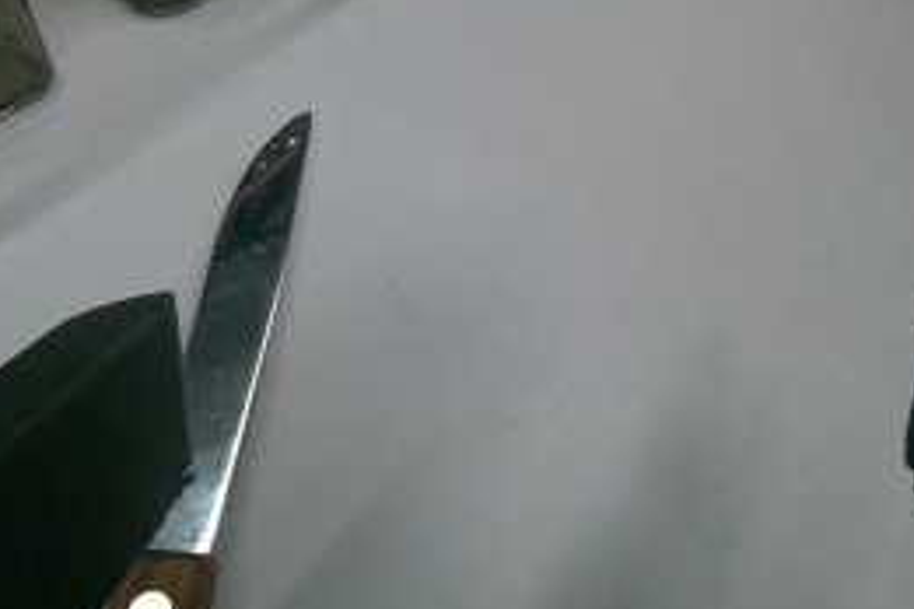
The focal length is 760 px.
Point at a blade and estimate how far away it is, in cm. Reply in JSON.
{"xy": [243, 288], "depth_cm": 15.2}
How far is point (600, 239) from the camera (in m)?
0.174
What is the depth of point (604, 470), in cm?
13.8
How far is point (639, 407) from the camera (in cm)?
14.7
